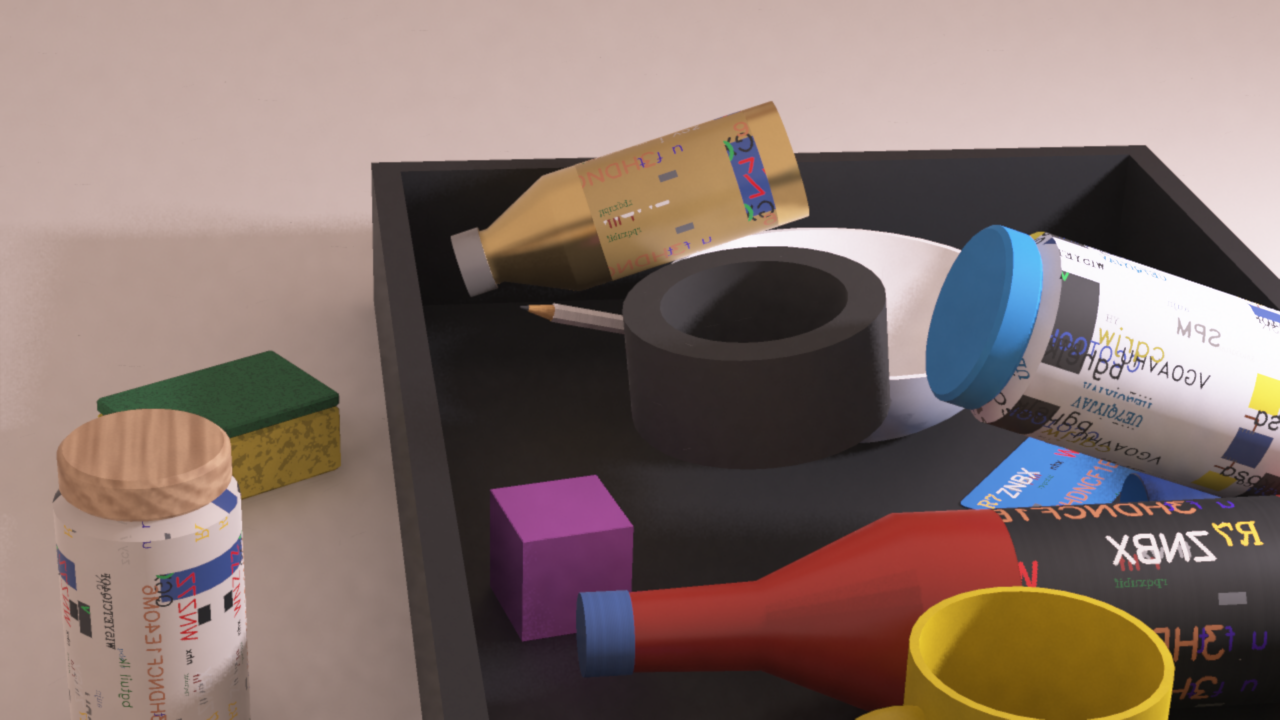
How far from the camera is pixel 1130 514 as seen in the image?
854mm

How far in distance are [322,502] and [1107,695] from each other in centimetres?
37.4

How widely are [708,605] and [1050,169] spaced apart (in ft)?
1.512

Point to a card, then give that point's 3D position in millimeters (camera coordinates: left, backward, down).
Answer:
[1048, 479], at (-179, -1041, 52)

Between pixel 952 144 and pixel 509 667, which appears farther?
pixel 952 144

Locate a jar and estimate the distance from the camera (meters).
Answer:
[1110,361], 0.856 meters

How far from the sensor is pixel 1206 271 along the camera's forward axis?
3.676ft

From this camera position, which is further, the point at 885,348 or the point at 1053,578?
the point at 885,348

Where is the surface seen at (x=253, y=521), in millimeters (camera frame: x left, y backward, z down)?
(162, -993, 68)

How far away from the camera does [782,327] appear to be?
100.2cm

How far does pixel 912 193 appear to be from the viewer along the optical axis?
1.209 metres

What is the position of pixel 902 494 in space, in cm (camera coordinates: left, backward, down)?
(-11.3, -102.6, 5.8)

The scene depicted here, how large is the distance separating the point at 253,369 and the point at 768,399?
0.252 meters

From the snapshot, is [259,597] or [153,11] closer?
[259,597]

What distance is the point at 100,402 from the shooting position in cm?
100.7

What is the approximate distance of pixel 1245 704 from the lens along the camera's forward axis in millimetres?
866

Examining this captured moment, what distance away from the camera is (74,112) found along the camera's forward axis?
1454 millimetres

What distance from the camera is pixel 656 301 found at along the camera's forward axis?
963 millimetres

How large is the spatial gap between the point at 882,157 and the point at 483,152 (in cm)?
30.1
